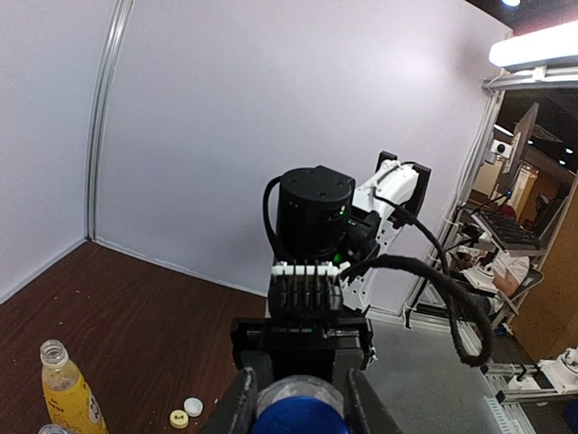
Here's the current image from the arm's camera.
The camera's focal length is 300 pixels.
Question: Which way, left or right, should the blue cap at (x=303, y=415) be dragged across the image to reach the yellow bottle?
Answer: Left

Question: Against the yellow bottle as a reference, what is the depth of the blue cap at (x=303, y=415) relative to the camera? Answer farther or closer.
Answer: Closer

